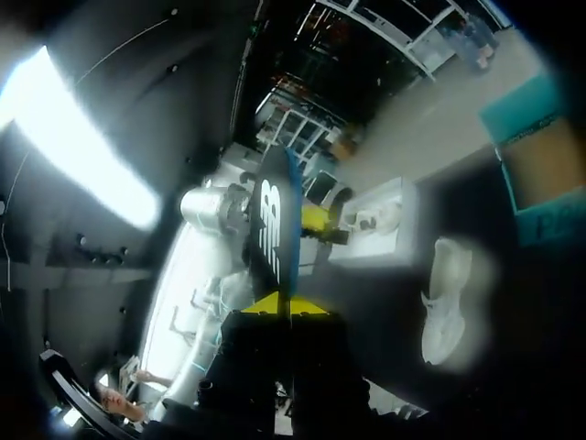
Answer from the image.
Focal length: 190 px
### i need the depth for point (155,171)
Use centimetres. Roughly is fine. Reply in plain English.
311 cm, roughly.

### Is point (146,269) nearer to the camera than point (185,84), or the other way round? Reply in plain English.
Point (185,84).

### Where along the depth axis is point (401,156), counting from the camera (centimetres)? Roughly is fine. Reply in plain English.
Roughly 185 cm from the viewpoint.

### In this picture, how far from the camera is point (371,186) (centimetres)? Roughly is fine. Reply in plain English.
Roughly 226 cm.

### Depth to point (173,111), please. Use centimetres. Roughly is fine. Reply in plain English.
Depth: 256 cm.

